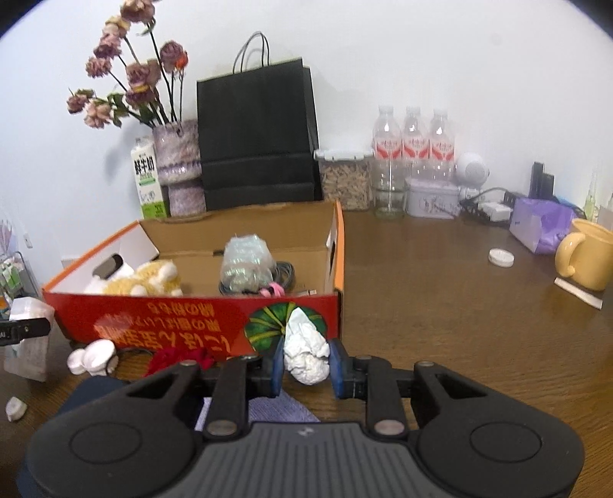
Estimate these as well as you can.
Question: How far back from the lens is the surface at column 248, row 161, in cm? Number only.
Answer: 57.3

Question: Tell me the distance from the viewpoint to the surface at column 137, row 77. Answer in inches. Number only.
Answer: 15.9

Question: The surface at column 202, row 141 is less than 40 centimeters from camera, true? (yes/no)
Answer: no

